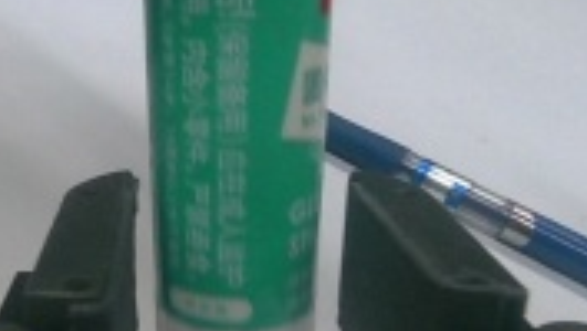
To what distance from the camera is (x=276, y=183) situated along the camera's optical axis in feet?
0.27

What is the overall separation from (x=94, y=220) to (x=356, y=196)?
3.4cm

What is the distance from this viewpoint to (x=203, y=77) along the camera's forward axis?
77mm

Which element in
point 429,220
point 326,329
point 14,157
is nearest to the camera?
point 429,220

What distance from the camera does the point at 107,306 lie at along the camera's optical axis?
0.220ft

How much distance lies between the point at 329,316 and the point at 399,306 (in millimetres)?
109

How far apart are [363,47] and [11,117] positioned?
0.502 feet

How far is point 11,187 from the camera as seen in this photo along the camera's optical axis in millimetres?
200

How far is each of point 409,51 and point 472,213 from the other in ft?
0.37

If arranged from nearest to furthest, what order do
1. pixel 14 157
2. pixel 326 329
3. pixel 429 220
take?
pixel 429 220, pixel 326 329, pixel 14 157

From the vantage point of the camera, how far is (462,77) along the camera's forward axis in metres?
0.31

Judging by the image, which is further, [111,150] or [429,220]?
[111,150]

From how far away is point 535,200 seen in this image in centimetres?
25.0

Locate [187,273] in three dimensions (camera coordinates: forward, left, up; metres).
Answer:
(0.084, 0.013, -0.013)

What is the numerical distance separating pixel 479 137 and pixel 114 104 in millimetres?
131

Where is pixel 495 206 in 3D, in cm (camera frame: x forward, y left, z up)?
(22.6, -5.8, -1.3)

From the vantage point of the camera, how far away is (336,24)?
0.33 m

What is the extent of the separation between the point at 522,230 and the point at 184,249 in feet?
0.52

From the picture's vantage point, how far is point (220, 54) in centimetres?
7.6

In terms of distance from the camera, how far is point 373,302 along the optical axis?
9.0 cm

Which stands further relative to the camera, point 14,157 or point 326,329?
point 14,157

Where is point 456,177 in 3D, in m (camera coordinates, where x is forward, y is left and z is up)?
(0.232, -0.048, -0.004)
